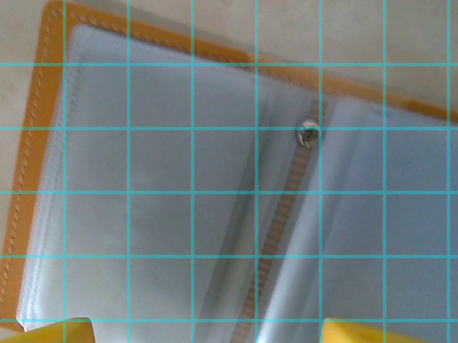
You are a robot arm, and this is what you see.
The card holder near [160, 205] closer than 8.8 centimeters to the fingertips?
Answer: Yes
